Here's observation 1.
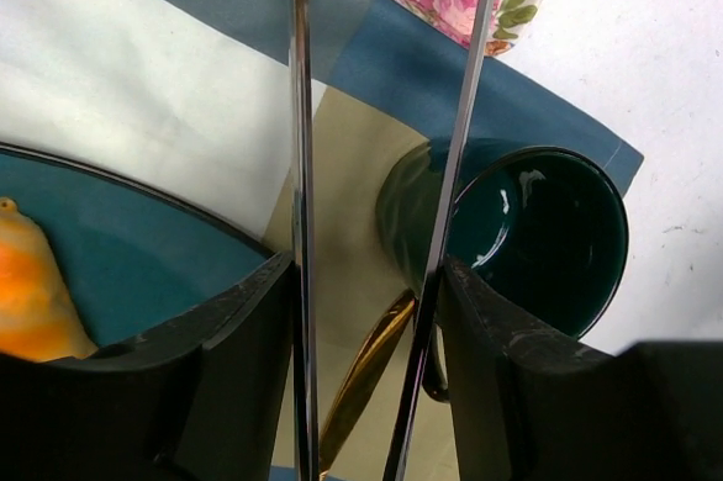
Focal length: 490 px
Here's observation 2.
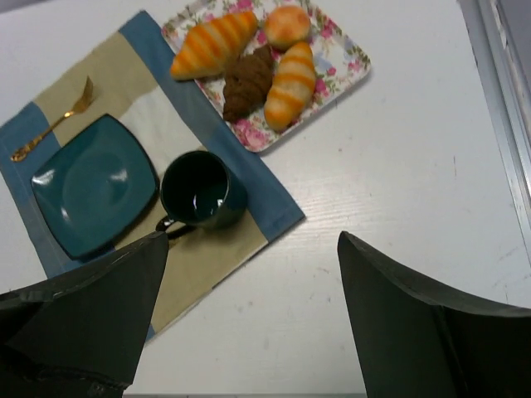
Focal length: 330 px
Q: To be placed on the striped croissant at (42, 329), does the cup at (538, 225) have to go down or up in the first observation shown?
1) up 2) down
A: 2)
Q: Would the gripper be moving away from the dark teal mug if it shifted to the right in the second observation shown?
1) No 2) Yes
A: 2)
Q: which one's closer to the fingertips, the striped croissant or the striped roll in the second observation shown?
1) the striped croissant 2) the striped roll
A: 2)
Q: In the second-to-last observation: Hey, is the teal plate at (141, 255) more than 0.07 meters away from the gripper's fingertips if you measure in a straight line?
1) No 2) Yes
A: 2)
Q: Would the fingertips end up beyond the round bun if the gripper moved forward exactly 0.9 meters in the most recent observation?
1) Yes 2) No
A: 1)
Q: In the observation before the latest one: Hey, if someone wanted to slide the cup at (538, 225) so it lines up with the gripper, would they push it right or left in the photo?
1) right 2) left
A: 2)
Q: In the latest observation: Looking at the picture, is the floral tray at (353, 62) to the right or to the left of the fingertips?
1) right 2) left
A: 1)
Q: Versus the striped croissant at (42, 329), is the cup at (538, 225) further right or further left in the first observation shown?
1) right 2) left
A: 1)
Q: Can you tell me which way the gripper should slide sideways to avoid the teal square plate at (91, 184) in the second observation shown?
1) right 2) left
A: 1)
